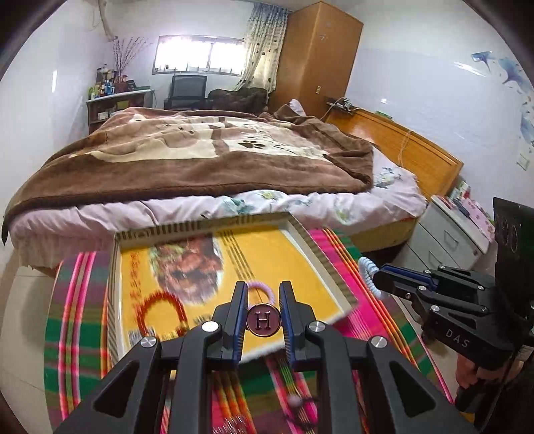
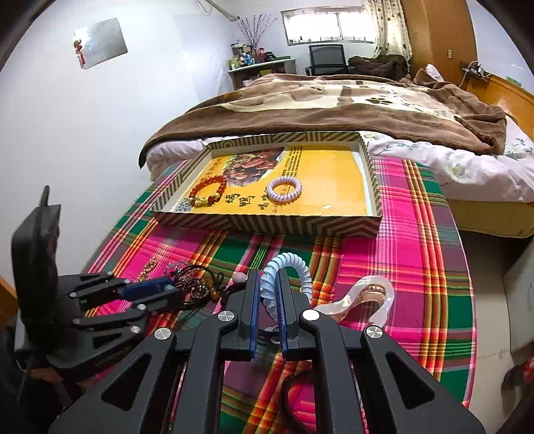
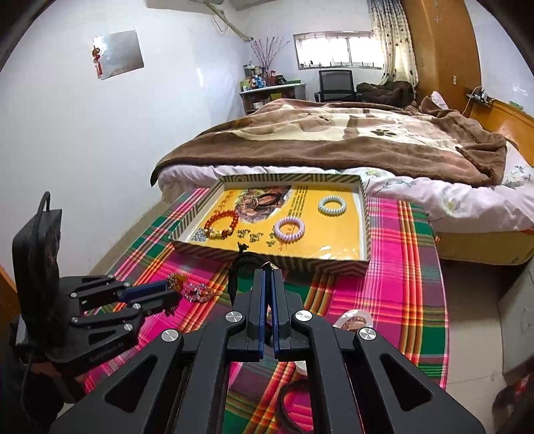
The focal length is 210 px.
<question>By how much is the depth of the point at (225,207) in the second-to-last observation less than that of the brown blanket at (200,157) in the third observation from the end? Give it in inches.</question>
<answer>16.4 inches.</answer>
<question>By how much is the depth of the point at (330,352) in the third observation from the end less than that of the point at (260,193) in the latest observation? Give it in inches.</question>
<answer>15.5 inches.</answer>
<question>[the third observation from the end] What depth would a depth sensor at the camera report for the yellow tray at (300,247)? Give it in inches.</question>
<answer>Approx. 14.9 inches.</answer>
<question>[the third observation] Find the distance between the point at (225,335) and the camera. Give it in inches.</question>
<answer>Approx. 2.6 inches.</answer>
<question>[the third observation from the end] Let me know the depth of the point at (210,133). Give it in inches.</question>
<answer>Approx. 37.7 inches.</answer>
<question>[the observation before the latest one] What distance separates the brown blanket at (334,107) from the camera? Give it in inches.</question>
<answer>Approx. 27.6 inches.</answer>
